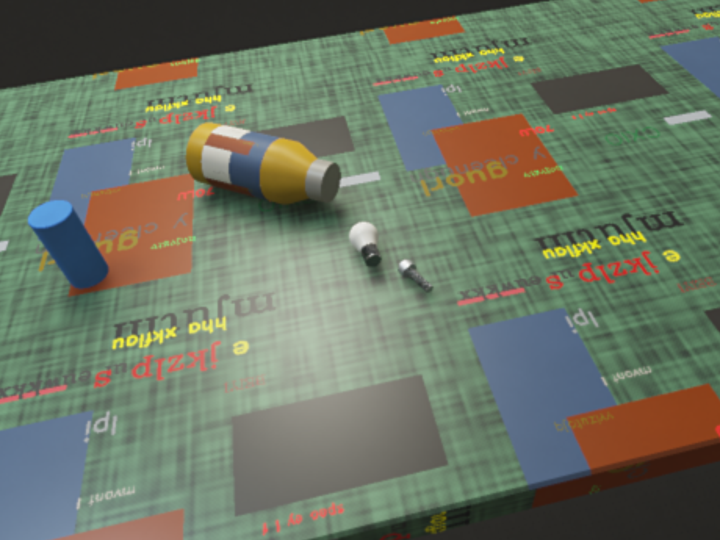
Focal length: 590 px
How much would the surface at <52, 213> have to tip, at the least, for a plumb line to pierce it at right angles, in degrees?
Approximately 0 deg.

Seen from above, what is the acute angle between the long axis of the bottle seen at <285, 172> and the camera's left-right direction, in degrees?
Approximately 27 deg.

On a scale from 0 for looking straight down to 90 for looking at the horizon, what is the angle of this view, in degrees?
Approximately 44 deg.

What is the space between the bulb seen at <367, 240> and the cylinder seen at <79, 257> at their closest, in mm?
Approximately 173 mm.

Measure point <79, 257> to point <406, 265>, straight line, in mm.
Approximately 217 mm.

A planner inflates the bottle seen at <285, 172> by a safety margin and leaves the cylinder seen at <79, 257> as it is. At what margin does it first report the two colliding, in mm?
Approximately 89 mm.

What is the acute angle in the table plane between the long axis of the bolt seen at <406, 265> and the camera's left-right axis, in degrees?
Approximately 55 deg.

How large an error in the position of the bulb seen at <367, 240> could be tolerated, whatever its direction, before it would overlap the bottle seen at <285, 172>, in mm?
Approximately 35 mm.

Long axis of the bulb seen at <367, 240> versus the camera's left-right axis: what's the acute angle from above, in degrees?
Approximately 76 deg.

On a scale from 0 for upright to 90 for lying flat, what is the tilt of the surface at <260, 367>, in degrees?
Approximately 90 deg.

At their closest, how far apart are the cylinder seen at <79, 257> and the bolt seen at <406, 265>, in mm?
Approximately 206 mm.

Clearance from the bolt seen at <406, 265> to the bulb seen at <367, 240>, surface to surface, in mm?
Approximately 13 mm.

